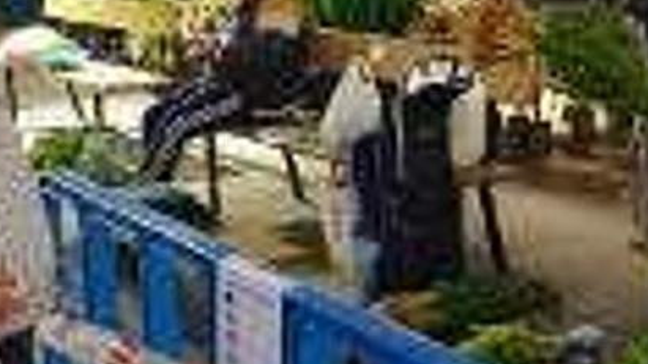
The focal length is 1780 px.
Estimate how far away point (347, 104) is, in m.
6.840
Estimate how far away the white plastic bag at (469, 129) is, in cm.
708.2
